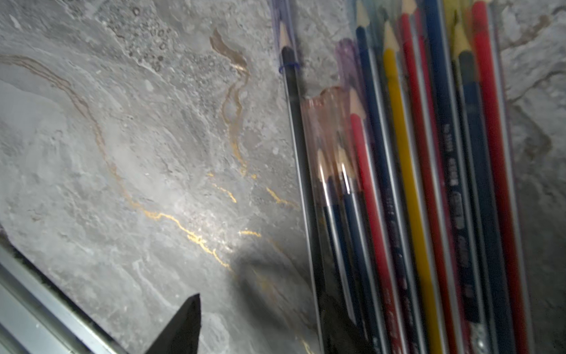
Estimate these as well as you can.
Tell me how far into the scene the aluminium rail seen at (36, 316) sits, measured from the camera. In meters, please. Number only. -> 0.126
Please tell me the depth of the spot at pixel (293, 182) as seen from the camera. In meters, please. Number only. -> 0.116
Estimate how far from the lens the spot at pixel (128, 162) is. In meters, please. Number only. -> 0.124
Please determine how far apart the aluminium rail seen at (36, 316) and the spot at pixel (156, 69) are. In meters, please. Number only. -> 0.161
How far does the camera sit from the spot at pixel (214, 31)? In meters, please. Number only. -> 0.122
